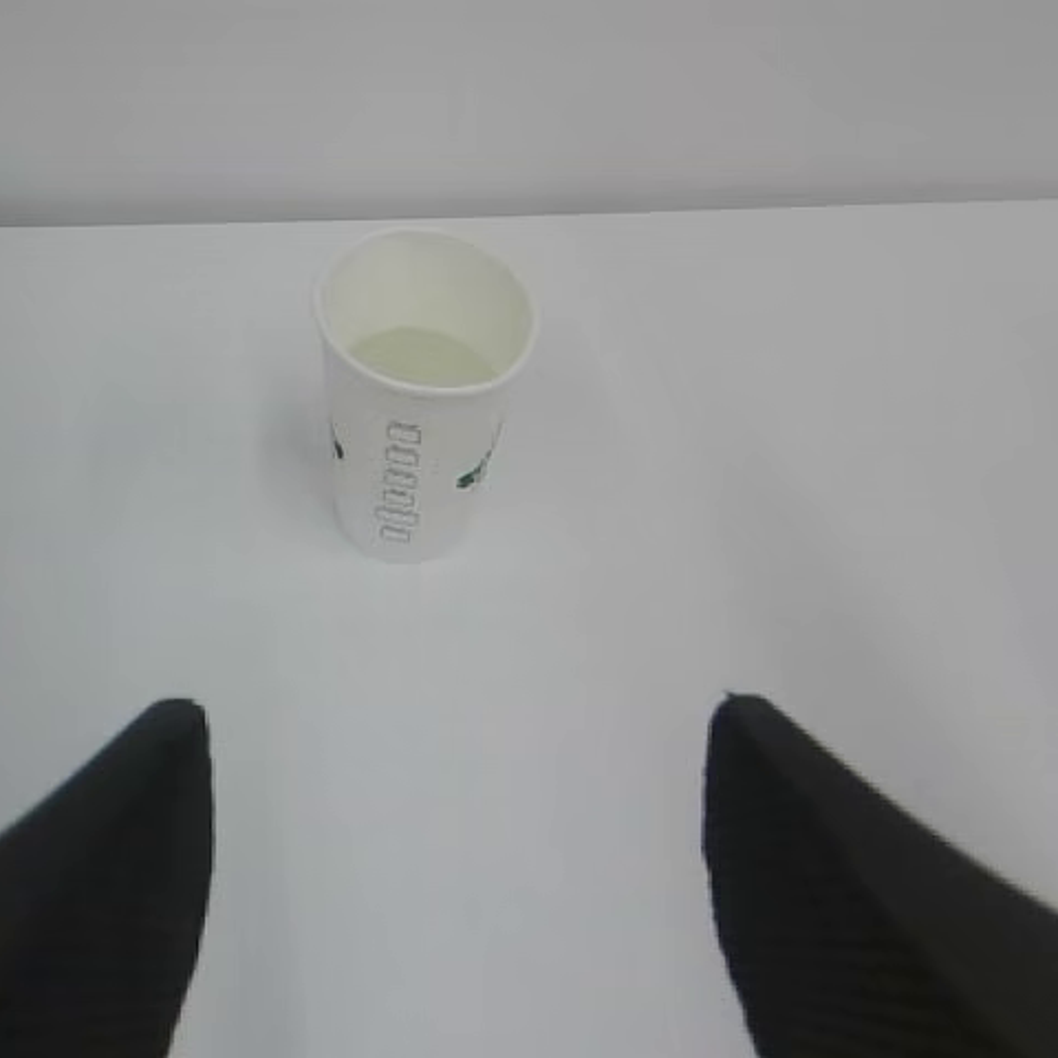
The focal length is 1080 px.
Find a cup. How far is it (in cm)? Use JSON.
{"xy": [426, 320], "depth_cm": 41.4}
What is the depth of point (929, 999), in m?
0.07
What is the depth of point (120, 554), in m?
0.44
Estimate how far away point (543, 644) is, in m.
0.43
